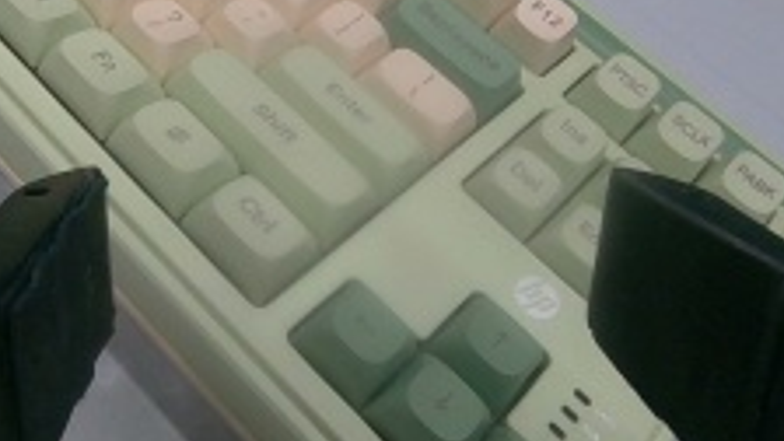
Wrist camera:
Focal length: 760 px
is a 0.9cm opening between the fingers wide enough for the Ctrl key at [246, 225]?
No.
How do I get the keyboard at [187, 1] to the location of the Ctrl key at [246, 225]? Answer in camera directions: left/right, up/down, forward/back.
Right by 1.6cm, down by 5.1cm, back by 3.3cm.
